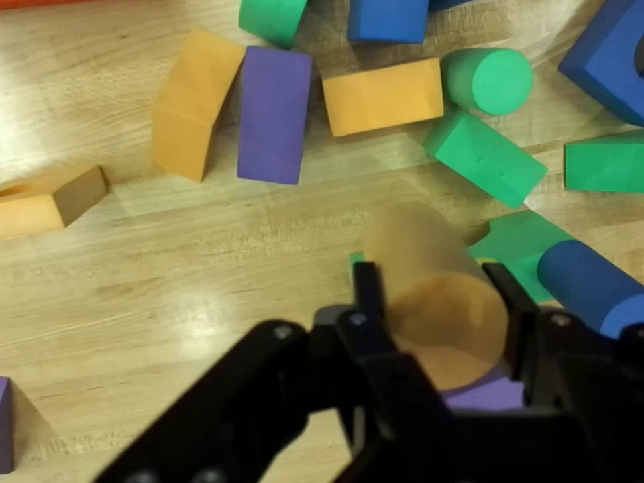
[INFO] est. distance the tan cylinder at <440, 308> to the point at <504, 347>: 0.027 m
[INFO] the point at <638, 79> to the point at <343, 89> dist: 0.196 m
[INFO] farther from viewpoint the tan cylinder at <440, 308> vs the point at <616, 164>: the point at <616, 164>
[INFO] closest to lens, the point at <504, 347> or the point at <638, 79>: the point at <504, 347>
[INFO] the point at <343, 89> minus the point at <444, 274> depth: 0.178 m
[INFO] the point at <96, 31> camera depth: 0.331 m
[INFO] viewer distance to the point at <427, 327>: 0.134 m
